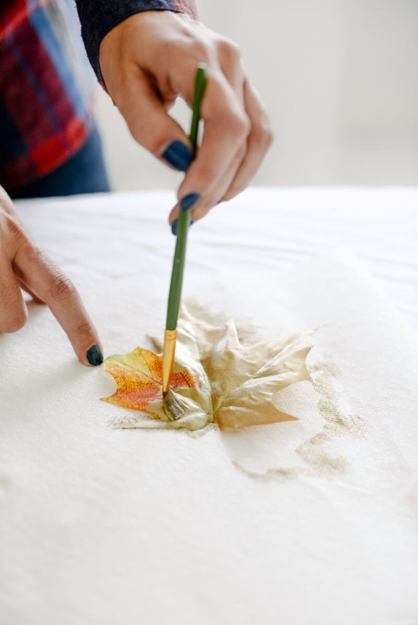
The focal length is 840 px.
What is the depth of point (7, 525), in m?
0.34
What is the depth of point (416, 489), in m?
0.36
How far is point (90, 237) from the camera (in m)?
0.60
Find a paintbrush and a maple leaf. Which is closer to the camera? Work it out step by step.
Paintbrush: at (178, 265), depth ≈ 38.9 cm
Maple leaf: at (209, 378), depth ≈ 43.1 cm
Compare the depths: 38.9 < 43.1
Closer: paintbrush
